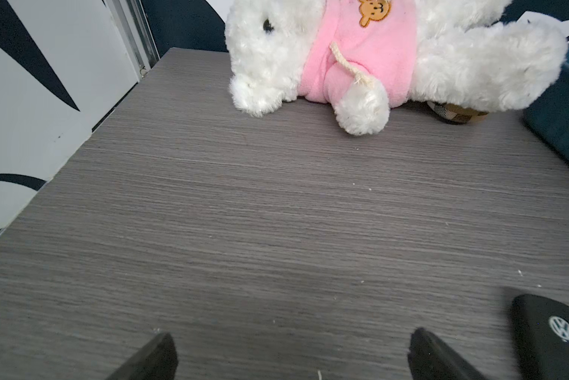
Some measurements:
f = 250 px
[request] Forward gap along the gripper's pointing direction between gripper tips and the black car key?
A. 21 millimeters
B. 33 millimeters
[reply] A.
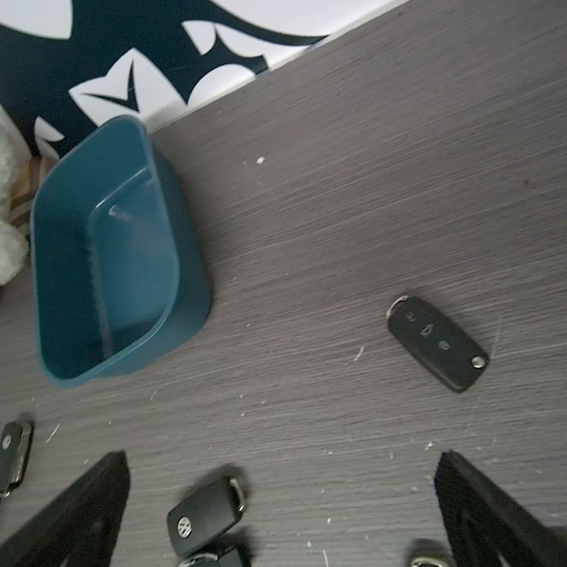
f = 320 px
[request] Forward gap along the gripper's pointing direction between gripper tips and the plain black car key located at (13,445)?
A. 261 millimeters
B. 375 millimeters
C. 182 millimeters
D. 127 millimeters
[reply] C.
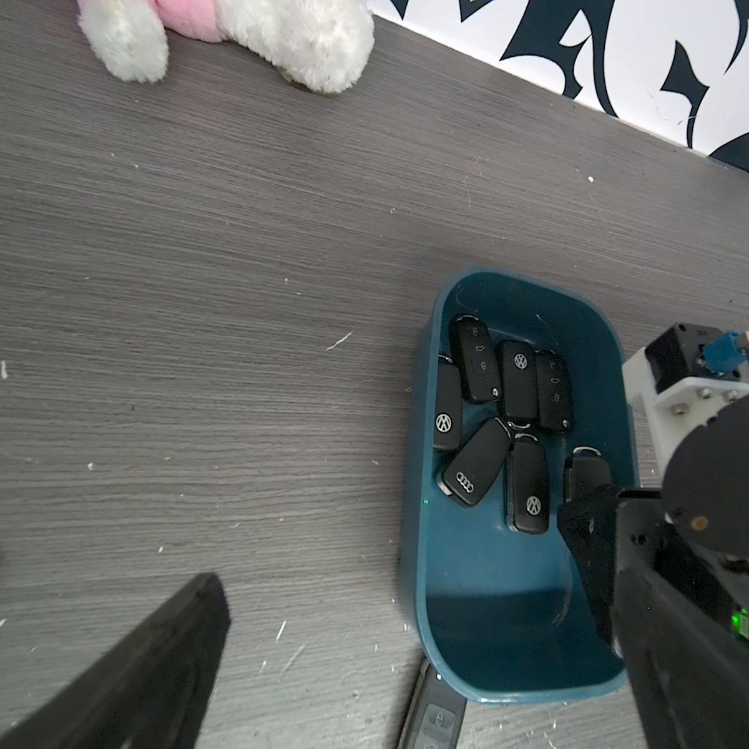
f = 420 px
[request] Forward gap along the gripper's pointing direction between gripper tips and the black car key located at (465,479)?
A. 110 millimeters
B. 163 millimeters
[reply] B.
